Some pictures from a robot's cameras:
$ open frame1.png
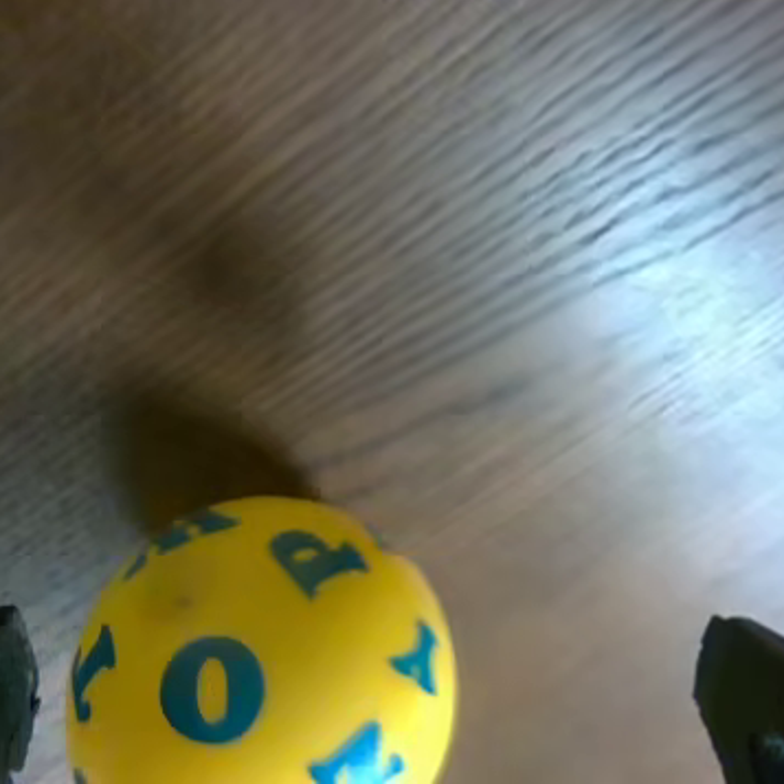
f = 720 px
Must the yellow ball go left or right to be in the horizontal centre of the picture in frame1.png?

right

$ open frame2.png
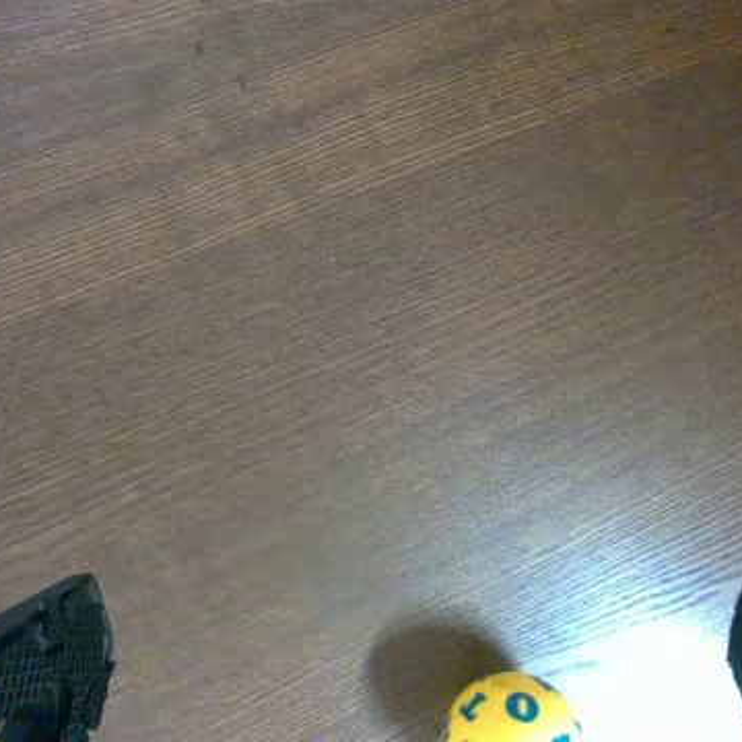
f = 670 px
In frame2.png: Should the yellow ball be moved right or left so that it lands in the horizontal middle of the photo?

left

